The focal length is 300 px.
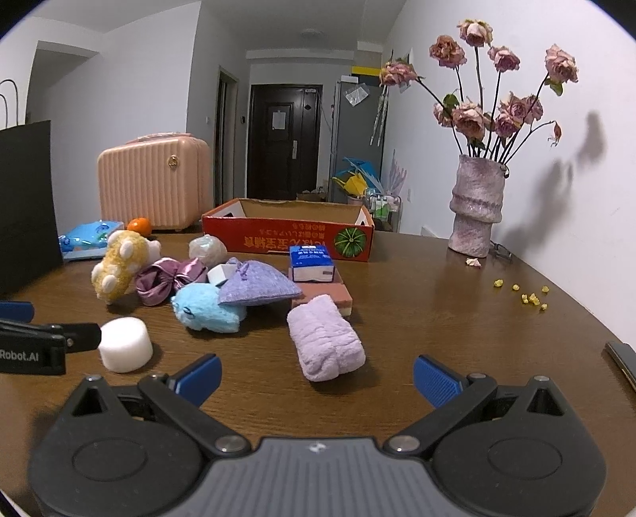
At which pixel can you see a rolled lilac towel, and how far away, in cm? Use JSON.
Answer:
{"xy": [324, 337], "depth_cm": 24.3}

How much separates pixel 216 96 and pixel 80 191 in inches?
79.02

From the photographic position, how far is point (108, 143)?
234.2 centimetres

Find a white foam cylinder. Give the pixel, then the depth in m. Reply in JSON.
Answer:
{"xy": [125, 344], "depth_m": 0.233}

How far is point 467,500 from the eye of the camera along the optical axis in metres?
0.04

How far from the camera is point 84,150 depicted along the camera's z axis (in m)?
2.34

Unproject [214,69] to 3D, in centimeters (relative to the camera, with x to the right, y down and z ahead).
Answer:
(-122.2, -253.8, 259.8)

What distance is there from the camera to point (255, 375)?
26.3 cm

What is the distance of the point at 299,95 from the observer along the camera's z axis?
4057 mm

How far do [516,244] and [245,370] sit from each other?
2.675 ft

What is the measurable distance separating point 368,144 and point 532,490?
325.6 cm

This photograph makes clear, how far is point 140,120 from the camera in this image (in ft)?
7.46

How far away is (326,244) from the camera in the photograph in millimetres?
537

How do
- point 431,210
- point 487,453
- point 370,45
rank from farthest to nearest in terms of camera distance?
1. point 370,45
2. point 431,210
3. point 487,453

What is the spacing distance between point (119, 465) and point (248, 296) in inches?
10.94

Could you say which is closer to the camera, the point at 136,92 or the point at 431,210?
the point at 431,210

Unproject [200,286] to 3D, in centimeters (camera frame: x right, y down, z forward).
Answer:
(-13.8, -0.1, 32.4)

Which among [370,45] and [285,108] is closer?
[370,45]

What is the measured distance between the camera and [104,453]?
0.137 ft
